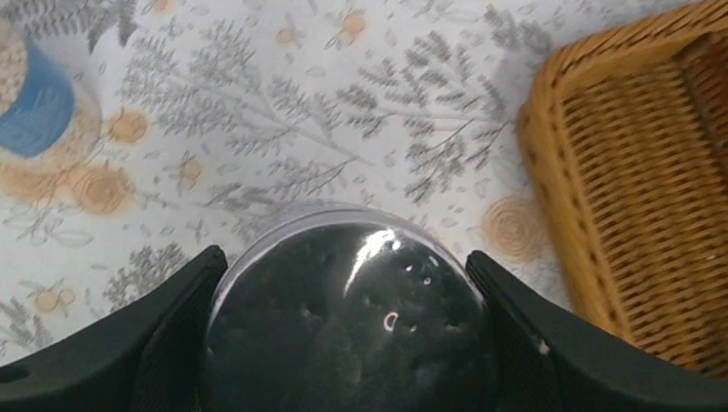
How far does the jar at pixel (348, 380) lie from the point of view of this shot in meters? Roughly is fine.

0.11

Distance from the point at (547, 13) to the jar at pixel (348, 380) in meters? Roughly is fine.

0.33

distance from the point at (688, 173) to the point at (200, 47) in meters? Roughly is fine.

0.30

